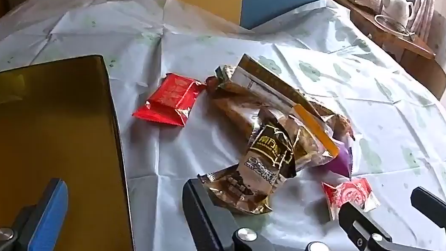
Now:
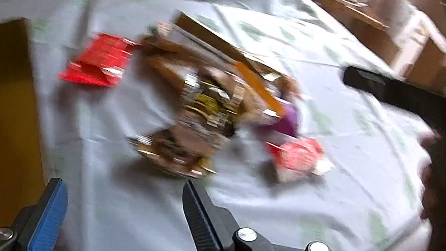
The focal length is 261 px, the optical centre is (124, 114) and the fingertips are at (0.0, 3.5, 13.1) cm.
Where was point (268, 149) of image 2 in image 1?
[322, 189]
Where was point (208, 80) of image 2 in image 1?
[270, 123]
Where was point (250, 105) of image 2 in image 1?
[308, 146]
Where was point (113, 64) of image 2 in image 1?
[184, 105]
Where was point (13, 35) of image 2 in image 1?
[87, 70]
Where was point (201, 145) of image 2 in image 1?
[263, 184]
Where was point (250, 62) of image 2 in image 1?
[308, 103]
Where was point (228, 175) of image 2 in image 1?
[284, 212]
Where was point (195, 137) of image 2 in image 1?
[257, 176]
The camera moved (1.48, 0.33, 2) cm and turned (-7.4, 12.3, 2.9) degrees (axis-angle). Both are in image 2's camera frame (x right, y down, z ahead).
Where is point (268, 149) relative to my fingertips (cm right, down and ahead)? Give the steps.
Match in image 1: (322, 189)
Lens distortion: too large to triangulate
Estimated depth ~ 25.4 cm
Right of the camera ~ 15.8 cm
Down from the camera ~ 3.9 cm
Offset = (right, down, depth) - fingertips = (15.8, 3.9, 25.4) - (0.0, 3.5, 13.1) = (15.8, 0.4, 12.3) cm
Between the fingers? no
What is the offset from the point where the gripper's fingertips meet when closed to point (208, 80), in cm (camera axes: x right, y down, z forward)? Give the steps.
Match in image 1: (270, 123)
Lens distortion: too large to triangulate
Estimated depth ~ 24.9 cm
Right of the camera ~ 8.3 cm
Down from the camera ~ -3.4 cm
Offset = (right, down, depth) - fingertips = (8.3, -3.4, 24.9) - (0.0, 3.5, 13.1) = (8.3, -6.9, 11.8) cm
Between the fingers? no
